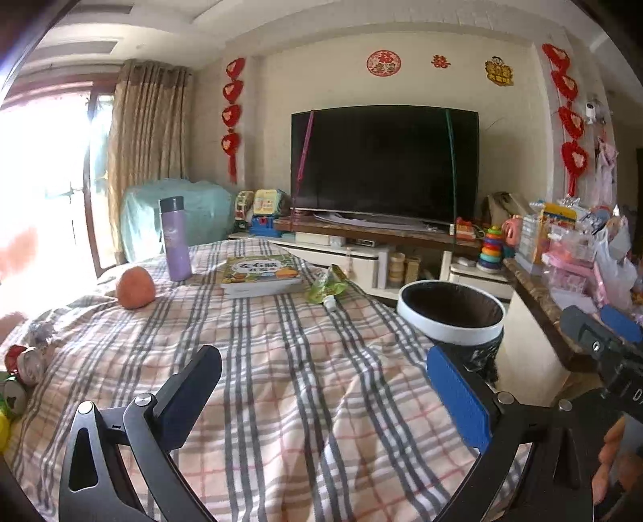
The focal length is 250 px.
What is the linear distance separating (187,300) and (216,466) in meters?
0.340

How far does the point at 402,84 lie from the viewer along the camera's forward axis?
1238mm

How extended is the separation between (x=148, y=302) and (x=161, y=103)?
8.338 ft

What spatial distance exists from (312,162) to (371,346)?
1462 millimetres

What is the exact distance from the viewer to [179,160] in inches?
82.64

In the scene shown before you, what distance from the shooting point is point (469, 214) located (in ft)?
3.910

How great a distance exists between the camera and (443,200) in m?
1.243

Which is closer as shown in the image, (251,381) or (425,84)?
(251,381)

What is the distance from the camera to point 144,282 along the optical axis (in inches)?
15.62

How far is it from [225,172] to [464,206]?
189.9 cm

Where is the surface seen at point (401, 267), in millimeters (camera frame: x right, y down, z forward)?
(424, -49, 1338)

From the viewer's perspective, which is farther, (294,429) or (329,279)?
(329,279)

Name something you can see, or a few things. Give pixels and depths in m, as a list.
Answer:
- white cap (330, 304): 0.413 m
- white-rimmed trash bin (450, 317): 0.473 m
- plaid-covered table (281, 382): 0.257 m
- TV (384, 163): 1.317 m
- purple bottle (175, 239): 0.480 m
- book (261, 275): 0.490 m

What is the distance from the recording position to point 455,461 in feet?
0.496

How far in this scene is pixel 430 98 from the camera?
120.3cm

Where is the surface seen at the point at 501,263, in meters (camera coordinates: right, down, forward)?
(0.915, -0.066, 1.050)

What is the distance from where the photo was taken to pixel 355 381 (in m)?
0.258

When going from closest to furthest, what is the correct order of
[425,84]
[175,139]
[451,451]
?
[451,451] < [425,84] < [175,139]
